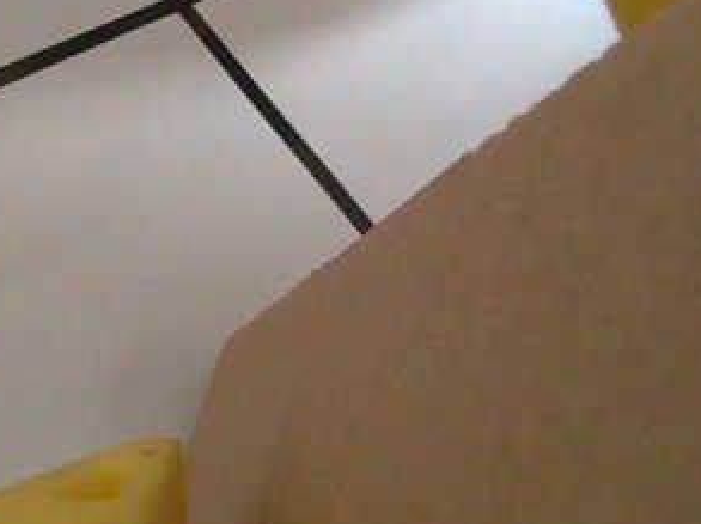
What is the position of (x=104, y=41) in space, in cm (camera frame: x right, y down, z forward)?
(-4.8, -4.3, 17.7)

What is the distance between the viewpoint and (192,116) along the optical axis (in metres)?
0.177

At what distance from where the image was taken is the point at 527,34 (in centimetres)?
21.7

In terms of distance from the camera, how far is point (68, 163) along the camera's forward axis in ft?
0.538

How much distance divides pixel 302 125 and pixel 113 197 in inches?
1.62

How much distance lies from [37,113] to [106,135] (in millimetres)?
13

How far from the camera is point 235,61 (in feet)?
0.610

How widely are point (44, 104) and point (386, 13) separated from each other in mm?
79

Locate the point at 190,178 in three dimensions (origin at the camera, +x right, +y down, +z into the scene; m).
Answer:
(-0.029, -0.015, 0.171)

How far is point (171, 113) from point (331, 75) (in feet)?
0.118

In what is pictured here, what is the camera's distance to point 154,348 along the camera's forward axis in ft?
0.509

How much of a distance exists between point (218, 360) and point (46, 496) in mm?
77

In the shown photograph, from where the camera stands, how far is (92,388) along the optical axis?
149mm

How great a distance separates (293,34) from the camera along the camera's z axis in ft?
0.636

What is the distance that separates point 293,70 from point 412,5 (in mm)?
37

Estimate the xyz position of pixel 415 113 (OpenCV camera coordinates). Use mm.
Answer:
(13, -31, 196)

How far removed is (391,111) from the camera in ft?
0.635

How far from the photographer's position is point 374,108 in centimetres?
19.2
